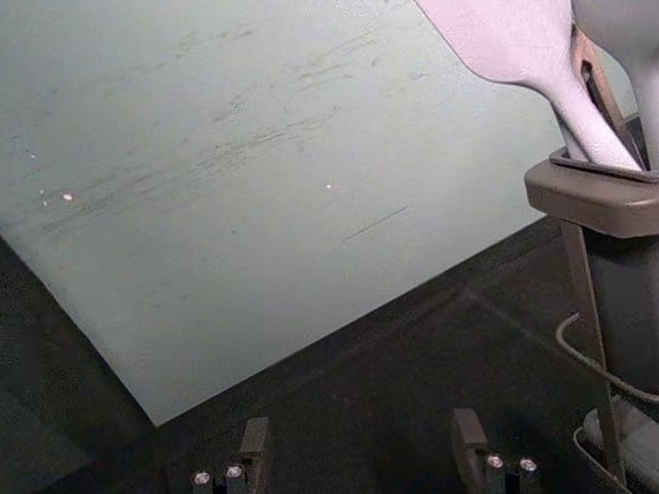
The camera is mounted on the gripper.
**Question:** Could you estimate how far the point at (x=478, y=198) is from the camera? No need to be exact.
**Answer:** ~79 cm.

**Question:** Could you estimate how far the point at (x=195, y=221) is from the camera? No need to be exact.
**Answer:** ~66 cm.

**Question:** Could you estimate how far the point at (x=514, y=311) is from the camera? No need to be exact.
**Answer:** ~37 cm.

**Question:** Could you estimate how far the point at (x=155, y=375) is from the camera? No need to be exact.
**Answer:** ~71 cm.

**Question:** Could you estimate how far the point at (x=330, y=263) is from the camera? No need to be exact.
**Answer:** ~74 cm.

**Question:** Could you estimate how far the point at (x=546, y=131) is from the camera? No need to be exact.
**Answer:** ~79 cm.

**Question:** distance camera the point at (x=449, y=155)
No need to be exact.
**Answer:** ~75 cm.

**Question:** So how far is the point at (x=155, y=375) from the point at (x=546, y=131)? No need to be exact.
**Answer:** ~76 cm.

